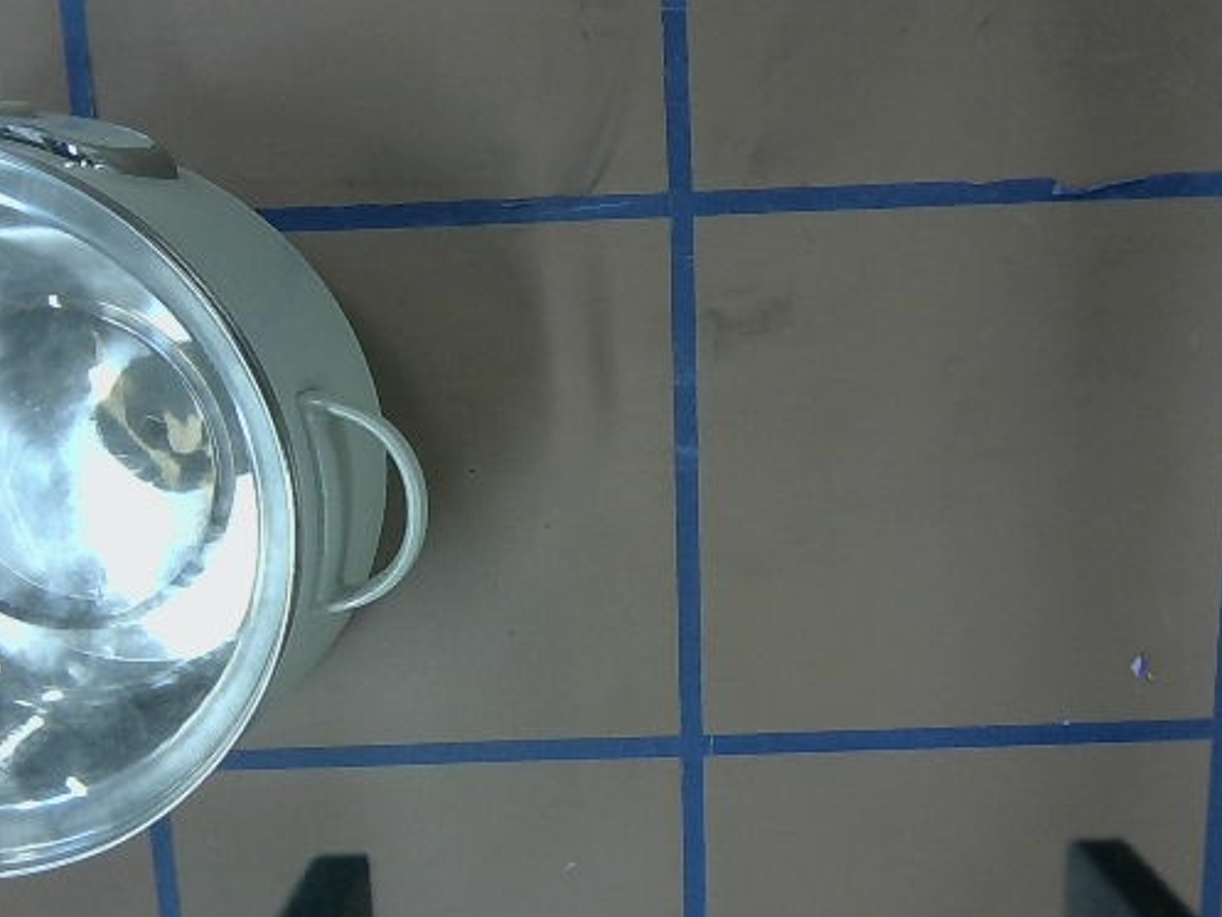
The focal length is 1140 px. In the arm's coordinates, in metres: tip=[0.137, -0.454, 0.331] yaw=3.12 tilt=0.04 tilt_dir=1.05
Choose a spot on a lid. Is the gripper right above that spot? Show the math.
Lid: at (52, 502)
Spot straight below the gripper: (669, 487)
Offset right in the image ~ -0.220 m
Offset up in the image ~ 0.012 m
Image right, in the arm's axes = (cos(yaw), sin(yaw)) = (cos(3.12), sin(3.12)) = (-1.000, 0.022)
Image up, in the arm's axes = (-sin(yaw), cos(yaw)) = (-0.022, -1.000)
Move = offset right * image right + offset up * image up = -0.220 * (-1.000, 0.022) + 0.012 * (-0.022, -1.000) = (0.220, -0.017) m
Target = tip + move = (0.137, -0.454) + (0.220, -0.017) = (0.357, -0.471) m
Distance to move = sqrt(0.220**2 + (-0.017)**2) = 0.221 m
Lined up (within 0.02 m)? 0.221 >= 0.02, so no
